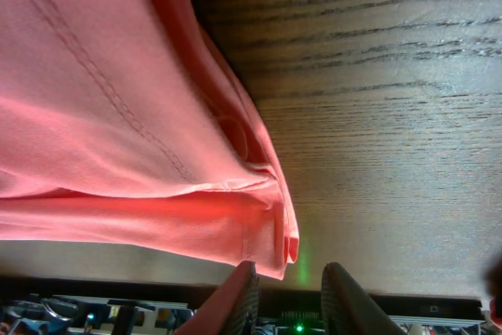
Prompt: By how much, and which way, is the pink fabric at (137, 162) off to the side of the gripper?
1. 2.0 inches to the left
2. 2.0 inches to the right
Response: 1.

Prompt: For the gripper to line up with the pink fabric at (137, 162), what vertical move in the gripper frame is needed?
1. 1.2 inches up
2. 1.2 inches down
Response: 1.

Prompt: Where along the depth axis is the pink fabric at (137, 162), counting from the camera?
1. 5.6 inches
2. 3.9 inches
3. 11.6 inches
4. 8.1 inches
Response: 2.

